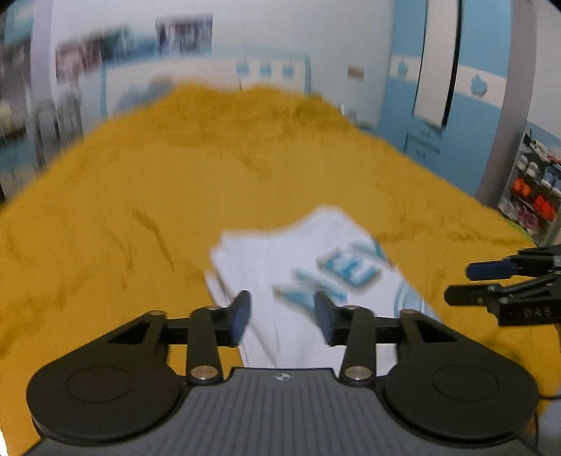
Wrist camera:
How much farther into the scene does the spot at (138, 83) lie than the spot at (116, 107)?
=> Roughly 31.5 cm
How much distance separates the camera from the spot at (189, 257)?
=> Roughly 38.9 cm
Tell me the depth offset from the spot at (149, 203) to the spot at (322, 141).
=> Roughly 47.8 cm
Of the two, the spot at (252, 73) and the spot at (256, 208), which one is farther back?
=> The spot at (252, 73)
